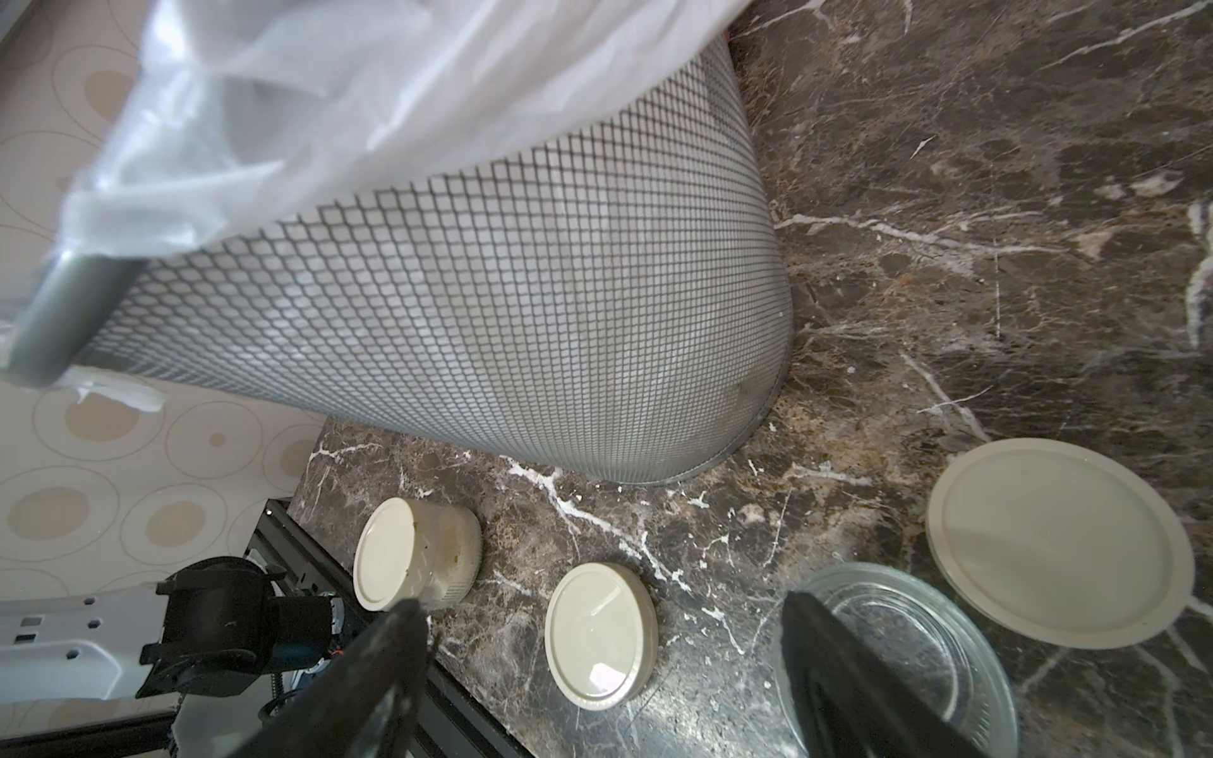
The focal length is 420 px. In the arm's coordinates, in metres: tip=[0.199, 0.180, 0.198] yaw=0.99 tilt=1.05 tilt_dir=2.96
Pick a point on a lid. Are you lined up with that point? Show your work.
Lid: at (1059, 543)
Going straight down, the gripper lands at: (797, 612)
Offset right in the picture ≈ 0.114 m
Offset up in the picture ≈ 0.026 m
Picture right, in the arm's axes = (cos(yaw), sin(yaw)) = (cos(0.99), sin(0.99)) = (0.549, 0.836)
Picture up, in the arm's axes = (-sin(yaw), cos(yaw)) = (-0.836, 0.549)
Move = offset right · picture right + offset up · picture up = 0.114 · (0.549, 0.836) + 0.026 · (-0.836, 0.549) = (0.041, 0.110) m
New position = tip + move = (0.199, 0.180) + (0.041, 0.110) = (0.240, 0.290) m
Length of the move = √(0.041² + 0.110²) = 0.117 m
Lined up (within 0.02 m)? 0.117 ≥ 0.02, so no
